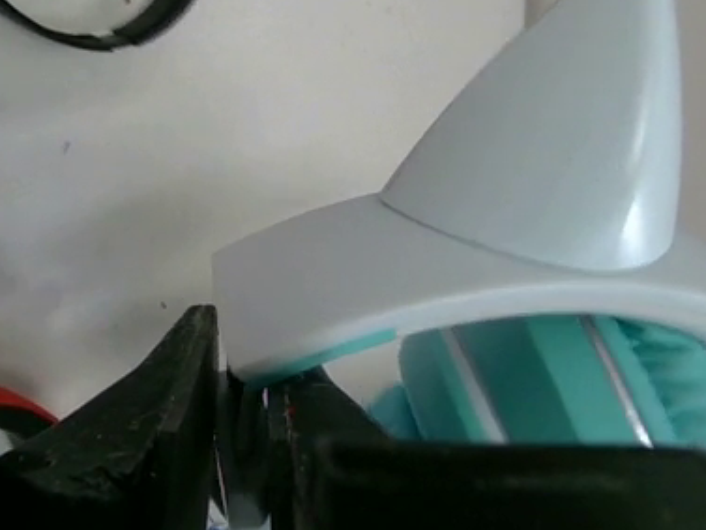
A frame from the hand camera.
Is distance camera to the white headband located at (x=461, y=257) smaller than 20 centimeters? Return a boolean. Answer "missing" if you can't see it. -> true
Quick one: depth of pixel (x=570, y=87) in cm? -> 10.4 centimeters
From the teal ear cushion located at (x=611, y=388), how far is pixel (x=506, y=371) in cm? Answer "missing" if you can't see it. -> 1.7 centimeters
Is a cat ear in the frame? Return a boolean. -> true
